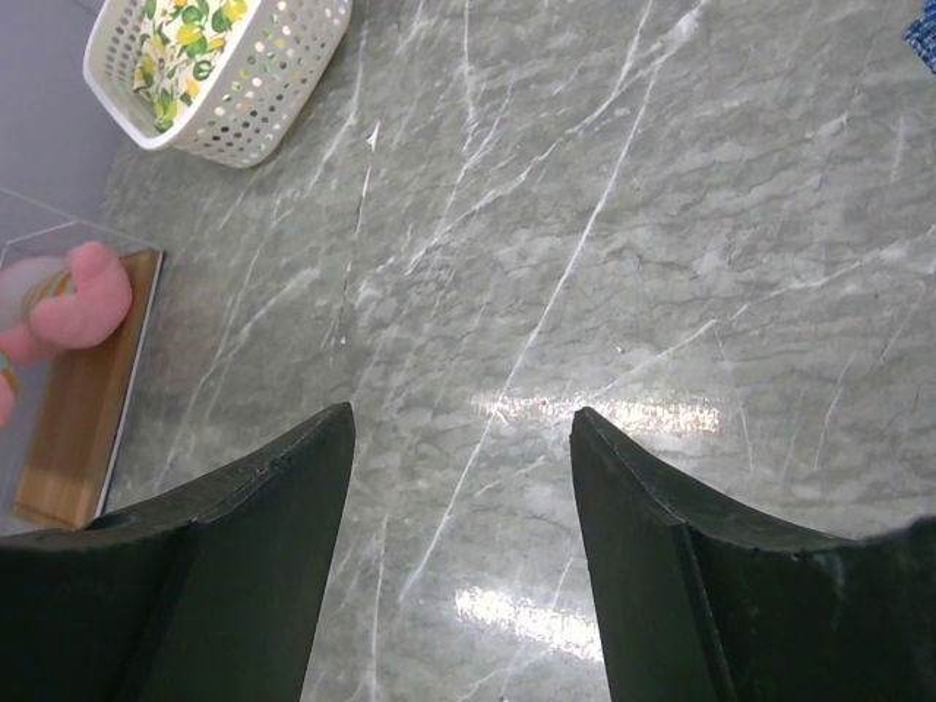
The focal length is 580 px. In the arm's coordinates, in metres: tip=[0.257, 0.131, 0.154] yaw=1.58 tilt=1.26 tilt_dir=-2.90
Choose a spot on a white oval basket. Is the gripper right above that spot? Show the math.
White oval basket: pixel (278, 54)
Where the gripper would land: (655, 469)
Error right in the image ≈ -0.248 m
Error up in the image ≈ 0.329 m
Image right, in the arm's axes = (cos(yaw), sin(yaw)) = (cos(1.58), sin(1.58)) = (-0.009, 1.000)
Image up, in the arm's axes = (-sin(yaw), cos(yaw)) = (-1.000, -0.009)
Move = error right × image right + error up × image up = -0.248 × (-0.009, 1.000) + 0.329 × (-1.000, -0.009) = (-0.327, -0.251) m
Goal = tip + move = (0.257, 0.131) + (-0.327, -0.251) = (-0.070, -0.120) m
Distance to move = √((-0.327)² + (-0.251)²) = 0.412 m
Lined up (within 0.02 m)? 0.412 ≥ 0.02, so no
